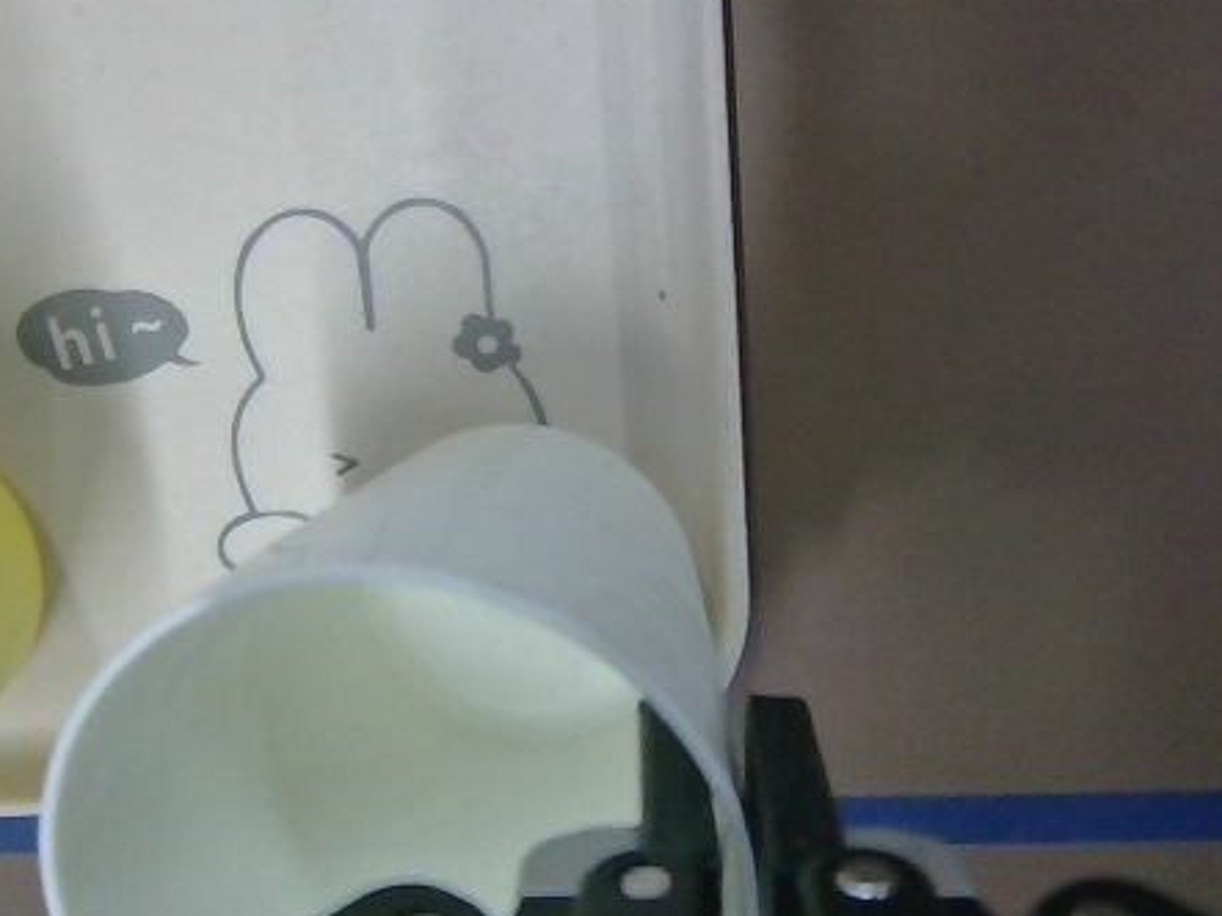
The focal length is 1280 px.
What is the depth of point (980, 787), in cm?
22.6
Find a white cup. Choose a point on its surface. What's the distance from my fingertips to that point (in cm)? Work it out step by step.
Where the fingertips would meet: at (740, 775), depth: about 16.0 cm
White cup: at (404, 699), depth: about 21.7 cm
Forward = object depth - fingertip depth = 21.7 - 16.0 = 5.7 cm
Right of the fingertips: about -5.3 cm
Down from the fingertips: about 0.7 cm
Distance = sqrt(forward^2 + right^2 + down^2) = sqrt(5.7^2 + (-5.3)^2 + 0.7^2) = 7.8 cm
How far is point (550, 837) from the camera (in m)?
0.205
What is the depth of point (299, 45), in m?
0.199
